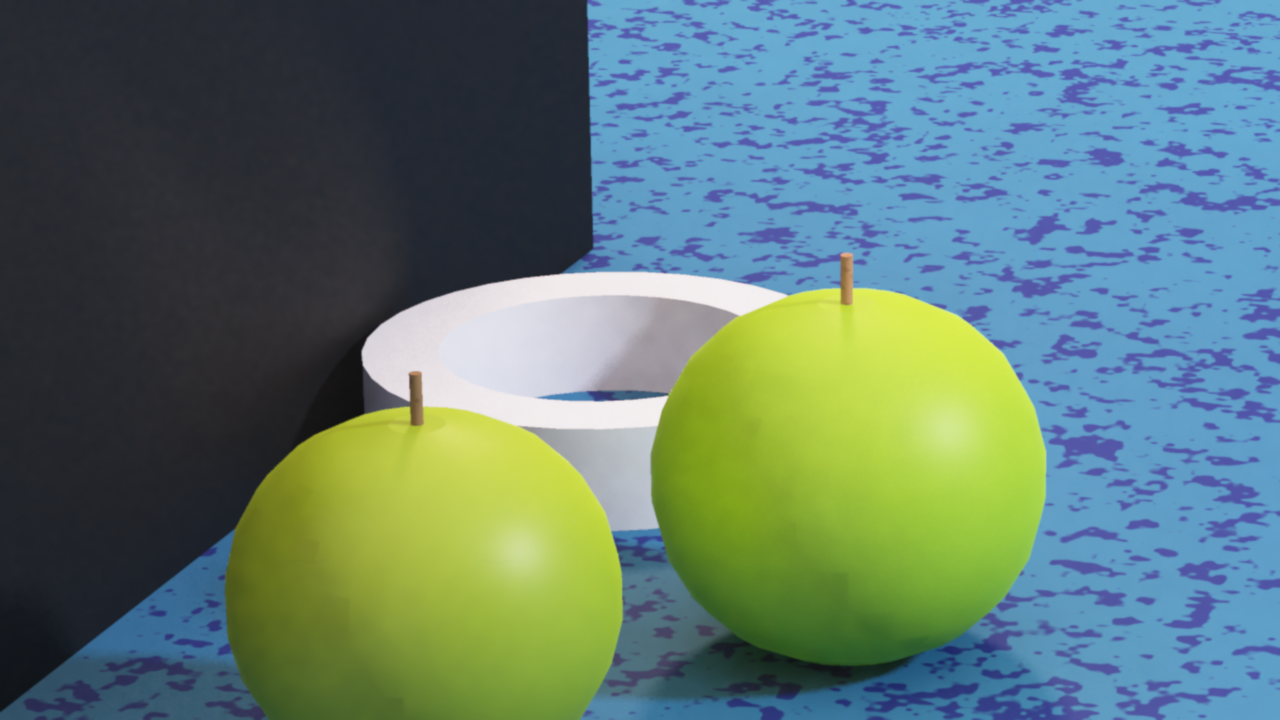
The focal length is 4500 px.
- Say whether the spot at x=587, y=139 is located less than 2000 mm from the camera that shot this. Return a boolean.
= True
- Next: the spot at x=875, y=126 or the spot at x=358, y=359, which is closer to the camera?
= spot at x=358, y=359
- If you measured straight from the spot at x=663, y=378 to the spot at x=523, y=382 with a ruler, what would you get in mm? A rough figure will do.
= 33
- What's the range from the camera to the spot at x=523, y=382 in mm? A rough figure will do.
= 1072
